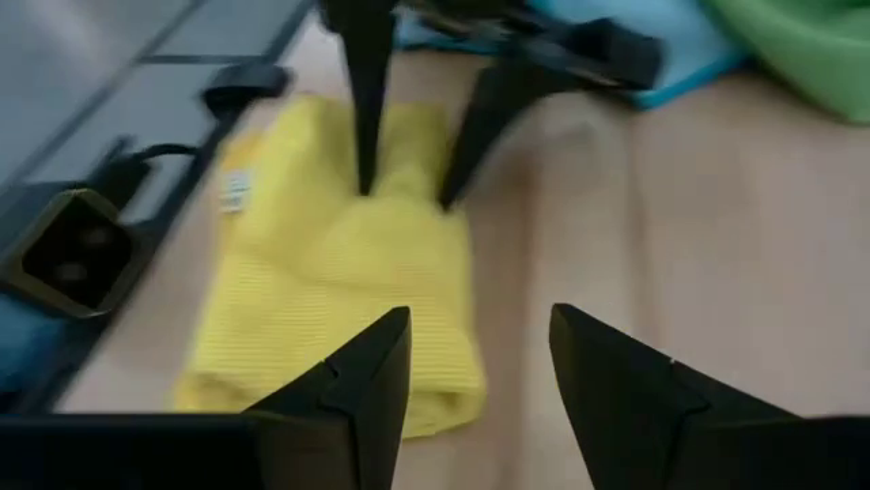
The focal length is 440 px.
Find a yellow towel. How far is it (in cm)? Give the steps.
Position in the image: (336, 256)
Endpoints: (222, 248), (469, 277)
Apparent size = sqrt((469 - 222)**2 + (277 - 248)**2) = 249 px
Physical size ~ 10.2 cm
Distance = focal length * physical size / apparent size = 440 * 10.2 / 249 = 18.0 cm
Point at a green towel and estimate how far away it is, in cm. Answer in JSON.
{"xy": [808, 34], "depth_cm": 21.3}
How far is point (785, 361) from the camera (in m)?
0.156
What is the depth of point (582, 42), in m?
0.194
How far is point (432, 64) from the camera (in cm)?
28.6
